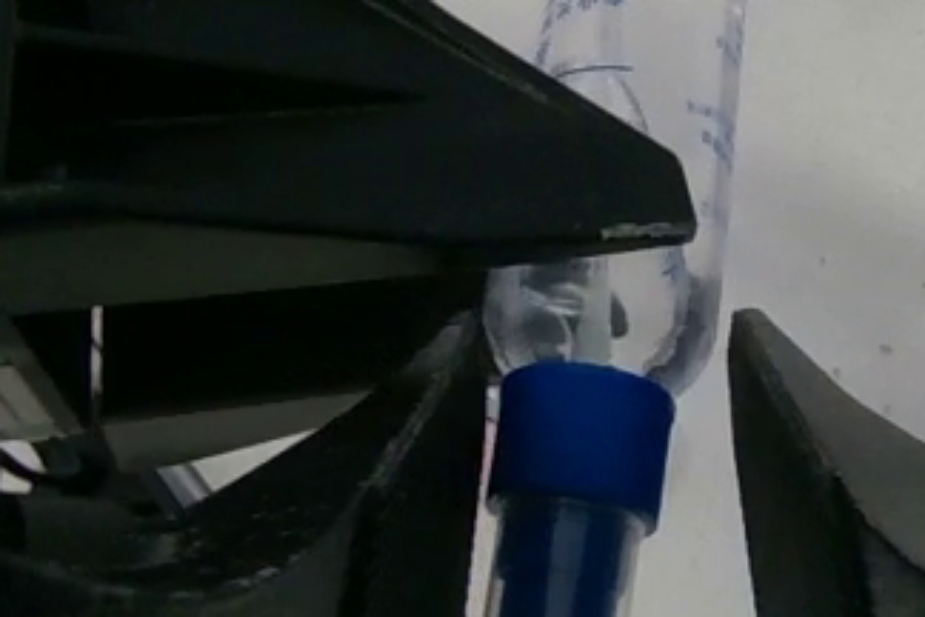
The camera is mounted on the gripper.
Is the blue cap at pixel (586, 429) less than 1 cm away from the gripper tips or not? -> No
